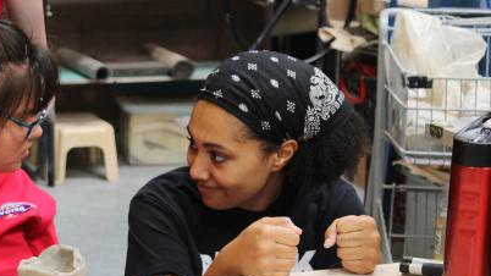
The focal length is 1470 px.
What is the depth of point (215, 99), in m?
2.39
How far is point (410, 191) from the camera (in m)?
3.68
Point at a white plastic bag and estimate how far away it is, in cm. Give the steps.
Position in the image: (439, 55)
Opposite edges: (398, 11), (473, 93)
Size in the image = √((473 − 398)² + (93 − 11)²) = 111 px
Real size ≈ 25.0 cm
Depth = focal length × real size ÷ size in the image = 1470 × 25.0 ÷ 111 = 331.1 cm
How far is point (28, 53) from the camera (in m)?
2.39
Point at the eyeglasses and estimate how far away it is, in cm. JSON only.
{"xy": [22, 122], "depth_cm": 237.6}
